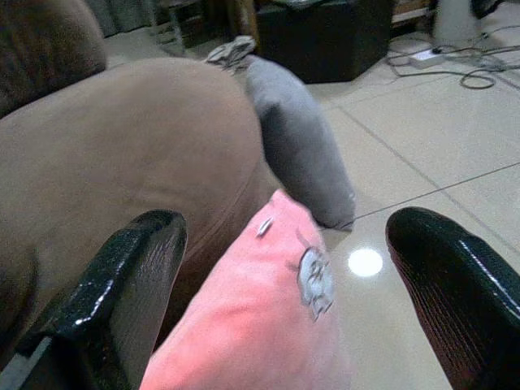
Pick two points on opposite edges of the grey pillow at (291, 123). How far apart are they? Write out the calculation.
True size ≈ 40.1 cm
Opposite edges: (268, 61), (329, 227)
Apparent size = √((329 − 268)² + (227 − 61)²) = 177 px
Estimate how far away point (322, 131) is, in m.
0.677
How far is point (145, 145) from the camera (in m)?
0.441
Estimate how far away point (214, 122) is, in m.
0.485
